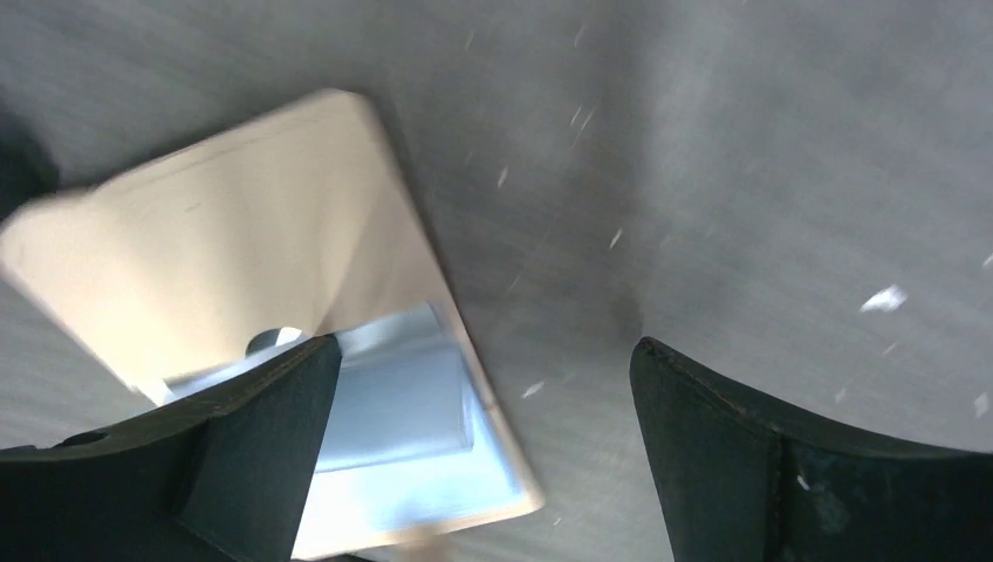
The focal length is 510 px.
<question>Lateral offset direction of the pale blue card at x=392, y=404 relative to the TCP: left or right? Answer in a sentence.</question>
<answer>Relative to the gripper, the pale blue card at x=392, y=404 is on the left.</answer>
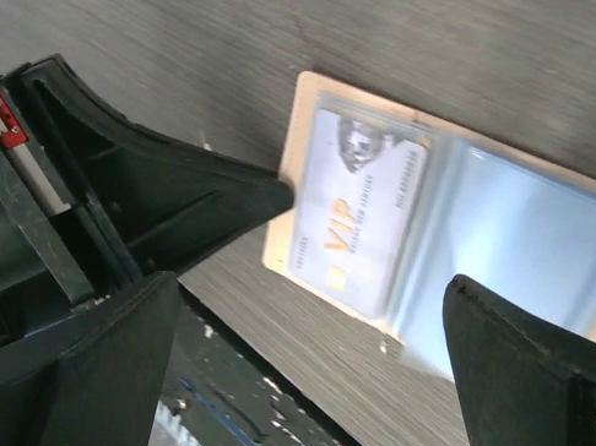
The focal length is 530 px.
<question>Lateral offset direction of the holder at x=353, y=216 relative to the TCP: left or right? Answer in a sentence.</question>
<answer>Relative to the gripper, the holder at x=353, y=216 is on the right.</answer>
